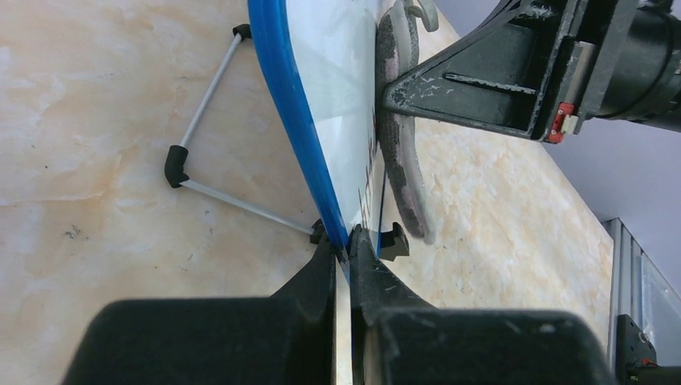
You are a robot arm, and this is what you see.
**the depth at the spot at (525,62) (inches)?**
Roughly 7.3 in

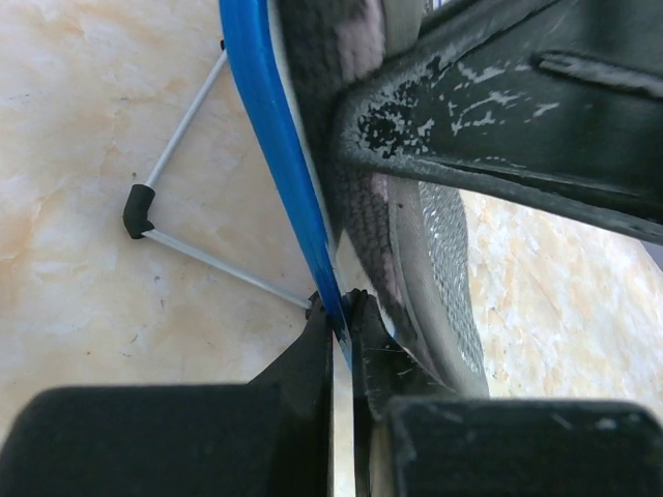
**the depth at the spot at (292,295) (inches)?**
Roughly 9.7 in

